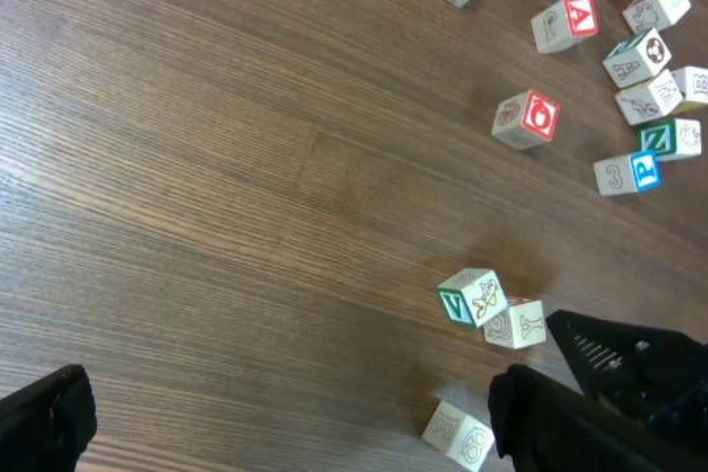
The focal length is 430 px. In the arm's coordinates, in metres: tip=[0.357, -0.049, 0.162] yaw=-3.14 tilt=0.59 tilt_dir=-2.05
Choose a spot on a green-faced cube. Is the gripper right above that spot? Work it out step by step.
Green-faced cube: at (671, 138)
Going straight down, the gripper lands at: (211, 308)
Offset right in the picture ≈ 0.375 m
Offset up in the picture ≈ 0.136 m
Picture right, in the arm's axes = (cos(yaw), sin(yaw)) = (cos(-3.14), sin(-3.14)) = (-1.000, -0.002)
Picture up, in the arm's axes = (-sin(yaw), cos(yaw)) = (0.002, -1.000)
Move = offset right × picture right + offset up × picture up = 0.375 × (-1.000, -0.002) + 0.136 × (0.002, -1.000) = (-0.375, -0.137) m
Target = tip + move = (0.357, -0.049) + (-0.375, -0.137) = (-0.018, -0.186) m
Distance to move = √((-0.375)² + (-0.137)²) = 0.399 m
Lined up (within 0.02 m)? 0.399 ≥ 0.02, so no
